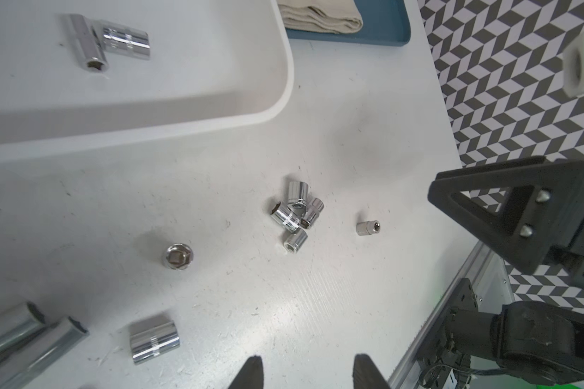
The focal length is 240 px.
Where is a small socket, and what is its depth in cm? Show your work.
Location: (296, 238)
Endpoints: (287, 251), (304, 230)
Size in pixels = sqrt((304 - 287)^2 + (251 - 230)^2) = 27 px
Actual size: about 2.5 cm
Distance from the camera = focal length * actual size / size in pixels = 240 * 2.5 / 27 = 22.2 cm
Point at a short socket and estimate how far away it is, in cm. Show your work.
Location: (282, 213)
Endpoints: (274, 207), (299, 227)
Size in pixels = sqrt((299 - 274)^2 + (227 - 207)^2) = 32 px
Actual size: about 3.0 cm
Distance from the camera = focal length * actual size / size in pixels = 240 * 3.0 / 32 = 22.5 cm
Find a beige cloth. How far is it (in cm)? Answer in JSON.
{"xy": [334, 16], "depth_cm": 26.6}
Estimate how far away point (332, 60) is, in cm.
29.9
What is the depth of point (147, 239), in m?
0.168
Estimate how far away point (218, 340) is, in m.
0.188
